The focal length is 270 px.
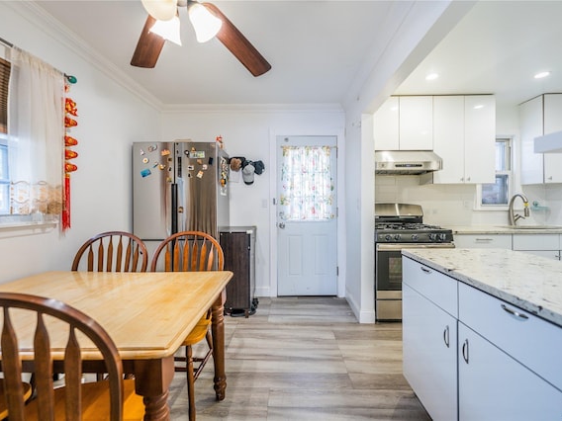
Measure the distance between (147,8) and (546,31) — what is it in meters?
2.70

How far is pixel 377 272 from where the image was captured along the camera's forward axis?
109 inches

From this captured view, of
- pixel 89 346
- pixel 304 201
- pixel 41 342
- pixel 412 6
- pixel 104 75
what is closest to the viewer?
pixel 41 342

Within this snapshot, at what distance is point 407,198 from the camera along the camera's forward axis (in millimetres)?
3374

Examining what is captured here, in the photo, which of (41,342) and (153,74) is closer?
(41,342)

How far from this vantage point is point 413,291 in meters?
1.58

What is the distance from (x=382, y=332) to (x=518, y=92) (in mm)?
3024

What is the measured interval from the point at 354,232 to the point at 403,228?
50 cm

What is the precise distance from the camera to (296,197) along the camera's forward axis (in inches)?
140

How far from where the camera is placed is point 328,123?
11.6 feet

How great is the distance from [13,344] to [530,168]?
4516 millimetres

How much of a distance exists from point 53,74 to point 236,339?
2421mm

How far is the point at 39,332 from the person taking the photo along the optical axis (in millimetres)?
687

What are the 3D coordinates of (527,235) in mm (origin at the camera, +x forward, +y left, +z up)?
(2755, -2504, -255)

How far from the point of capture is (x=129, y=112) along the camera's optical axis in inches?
112

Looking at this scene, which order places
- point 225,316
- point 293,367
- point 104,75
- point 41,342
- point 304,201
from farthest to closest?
1. point 304,201
2. point 225,316
3. point 104,75
4. point 293,367
5. point 41,342

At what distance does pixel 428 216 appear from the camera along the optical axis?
3.37 m

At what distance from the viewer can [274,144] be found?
11.6ft

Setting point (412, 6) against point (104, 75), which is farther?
point (104, 75)

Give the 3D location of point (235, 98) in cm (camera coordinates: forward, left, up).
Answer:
(324, 53, 133)

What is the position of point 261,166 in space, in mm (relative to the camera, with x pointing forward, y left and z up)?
(3471, 241, 559)

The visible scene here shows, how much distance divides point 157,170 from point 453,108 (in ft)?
10.9

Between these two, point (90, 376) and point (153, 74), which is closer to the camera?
point (90, 376)
